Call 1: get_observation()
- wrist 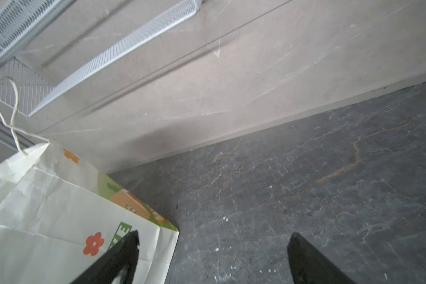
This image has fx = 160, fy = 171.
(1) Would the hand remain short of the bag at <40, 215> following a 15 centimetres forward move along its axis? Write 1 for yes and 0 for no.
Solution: 0
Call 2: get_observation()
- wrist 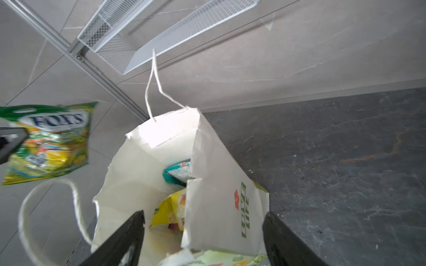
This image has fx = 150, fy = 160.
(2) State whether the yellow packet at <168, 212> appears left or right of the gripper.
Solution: Left
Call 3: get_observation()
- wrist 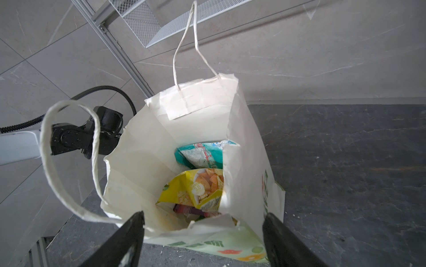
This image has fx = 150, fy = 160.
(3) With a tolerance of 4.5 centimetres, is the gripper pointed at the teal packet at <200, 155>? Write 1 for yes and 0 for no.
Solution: 0
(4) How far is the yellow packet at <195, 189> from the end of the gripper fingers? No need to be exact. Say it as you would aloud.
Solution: Twelve centimetres
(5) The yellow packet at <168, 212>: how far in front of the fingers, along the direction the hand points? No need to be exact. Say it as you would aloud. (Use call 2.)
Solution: Thirteen centimetres
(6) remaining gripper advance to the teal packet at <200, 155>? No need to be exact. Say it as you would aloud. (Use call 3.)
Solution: Nineteen centimetres
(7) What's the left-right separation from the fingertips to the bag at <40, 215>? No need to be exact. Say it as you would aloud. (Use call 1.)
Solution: Twenty centimetres left
